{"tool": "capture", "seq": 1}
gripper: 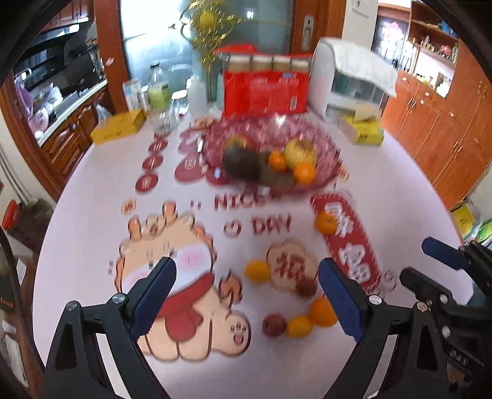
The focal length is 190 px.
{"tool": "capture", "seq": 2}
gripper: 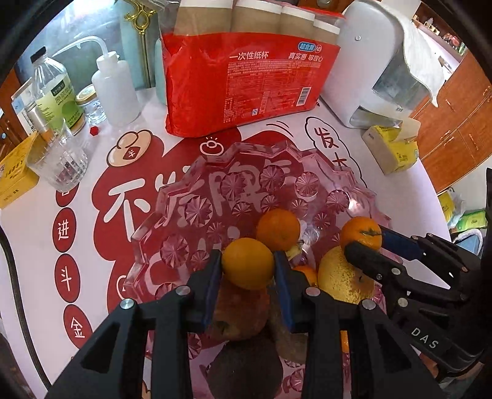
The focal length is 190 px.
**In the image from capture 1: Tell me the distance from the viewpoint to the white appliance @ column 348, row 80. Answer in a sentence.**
That's 414 mm.

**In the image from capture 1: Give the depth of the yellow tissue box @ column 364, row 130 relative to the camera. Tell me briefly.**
Around 450 mm.

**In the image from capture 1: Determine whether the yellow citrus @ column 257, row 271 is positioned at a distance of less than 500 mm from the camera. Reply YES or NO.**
YES.

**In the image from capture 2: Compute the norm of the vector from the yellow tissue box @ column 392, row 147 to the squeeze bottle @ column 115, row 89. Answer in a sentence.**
It's about 481 mm.

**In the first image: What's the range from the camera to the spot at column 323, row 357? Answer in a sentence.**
The camera is 185 mm from the spot at column 323, row 357.

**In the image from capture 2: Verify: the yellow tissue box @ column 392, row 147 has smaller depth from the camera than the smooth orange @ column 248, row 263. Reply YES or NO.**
NO.

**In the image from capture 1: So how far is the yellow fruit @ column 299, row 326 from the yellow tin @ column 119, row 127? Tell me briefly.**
Approximately 663 mm.

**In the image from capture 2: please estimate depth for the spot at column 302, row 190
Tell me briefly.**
Looks like 206 mm.

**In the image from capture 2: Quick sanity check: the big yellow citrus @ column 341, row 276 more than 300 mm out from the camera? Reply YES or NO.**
NO.

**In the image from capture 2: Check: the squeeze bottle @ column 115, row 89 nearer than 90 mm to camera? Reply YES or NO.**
NO.

